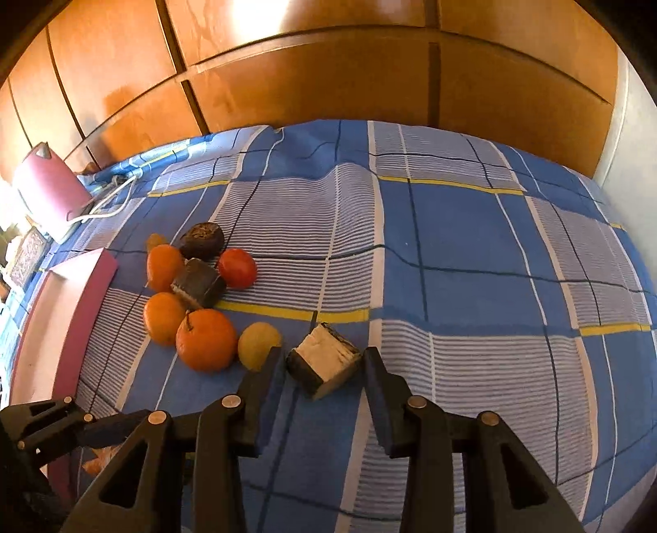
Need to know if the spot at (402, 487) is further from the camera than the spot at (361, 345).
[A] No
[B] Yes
A
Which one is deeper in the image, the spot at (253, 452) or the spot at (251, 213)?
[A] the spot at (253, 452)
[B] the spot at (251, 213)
B
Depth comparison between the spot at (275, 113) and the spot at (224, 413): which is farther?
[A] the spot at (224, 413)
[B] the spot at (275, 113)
B
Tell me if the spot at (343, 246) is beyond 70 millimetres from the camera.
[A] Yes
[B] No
A
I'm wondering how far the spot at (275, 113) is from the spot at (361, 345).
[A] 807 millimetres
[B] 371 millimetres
B
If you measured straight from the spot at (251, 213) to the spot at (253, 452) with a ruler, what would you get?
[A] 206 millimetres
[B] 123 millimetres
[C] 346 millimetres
A
